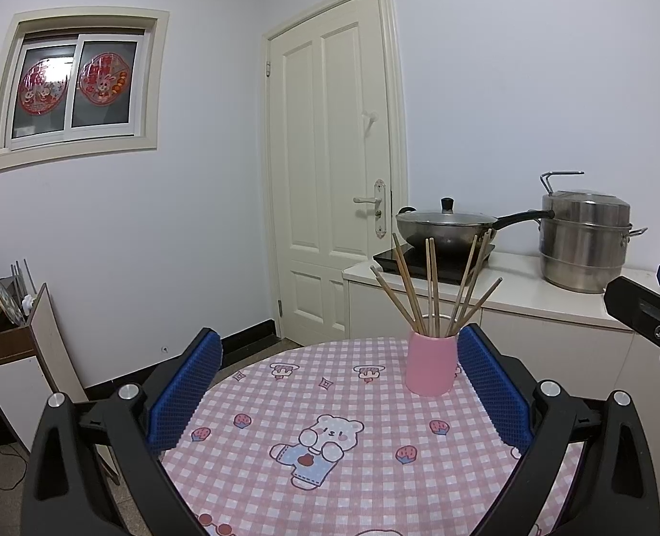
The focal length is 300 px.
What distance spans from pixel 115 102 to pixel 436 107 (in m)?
1.577

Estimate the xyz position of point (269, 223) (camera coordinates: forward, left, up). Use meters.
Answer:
(1.802, 0.377, 0.274)

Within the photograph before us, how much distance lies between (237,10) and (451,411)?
7.352 ft

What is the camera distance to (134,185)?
48.10 inches

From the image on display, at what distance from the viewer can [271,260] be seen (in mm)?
1875

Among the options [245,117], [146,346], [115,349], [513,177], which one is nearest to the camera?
[513,177]

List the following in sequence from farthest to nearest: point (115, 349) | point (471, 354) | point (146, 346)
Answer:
point (146, 346)
point (115, 349)
point (471, 354)

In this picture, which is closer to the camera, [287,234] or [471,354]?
[471,354]

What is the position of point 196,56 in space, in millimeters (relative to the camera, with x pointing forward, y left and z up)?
(1261, 782, 1186)

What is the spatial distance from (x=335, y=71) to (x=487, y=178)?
89.2 cm

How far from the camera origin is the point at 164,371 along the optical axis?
0.081 meters

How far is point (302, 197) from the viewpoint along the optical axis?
1569mm

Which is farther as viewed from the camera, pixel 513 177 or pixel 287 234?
pixel 287 234

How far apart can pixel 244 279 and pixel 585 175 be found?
1.825 meters

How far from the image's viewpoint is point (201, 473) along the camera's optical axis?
0.273 meters

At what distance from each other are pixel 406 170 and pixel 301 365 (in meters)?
0.913

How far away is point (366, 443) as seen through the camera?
0.332 metres

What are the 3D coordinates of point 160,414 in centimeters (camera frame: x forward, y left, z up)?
(6.7, 4.8, -4.2)

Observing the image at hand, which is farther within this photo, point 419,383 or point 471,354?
point 419,383

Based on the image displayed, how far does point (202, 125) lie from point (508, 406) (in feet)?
5.763

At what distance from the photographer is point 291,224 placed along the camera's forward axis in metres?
1.681

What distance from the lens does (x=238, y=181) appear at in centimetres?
165.8

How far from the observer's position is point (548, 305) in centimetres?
50.6
